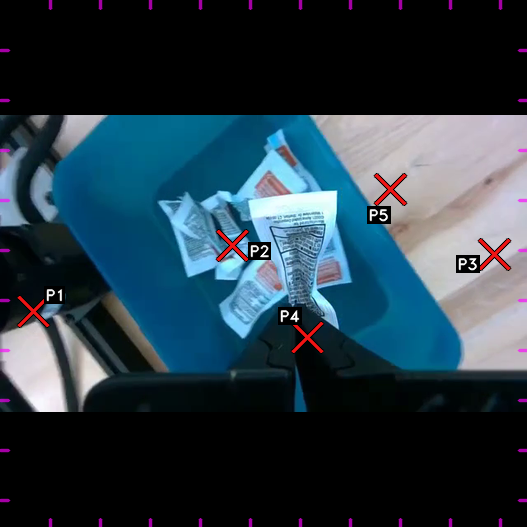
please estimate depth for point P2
17.8 cm

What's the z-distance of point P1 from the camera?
13.9 cm

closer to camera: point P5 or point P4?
Point P4

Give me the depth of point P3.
15.8 cm

